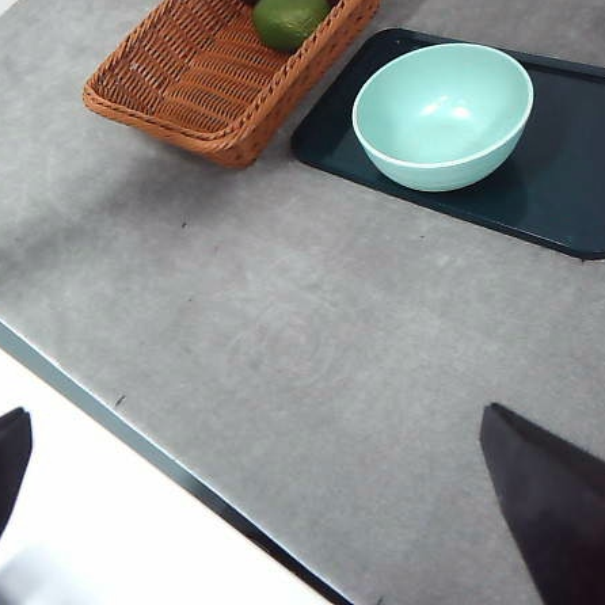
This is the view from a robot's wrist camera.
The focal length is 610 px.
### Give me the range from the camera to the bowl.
The depth is 48.0 cm.

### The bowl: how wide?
12.1 cm

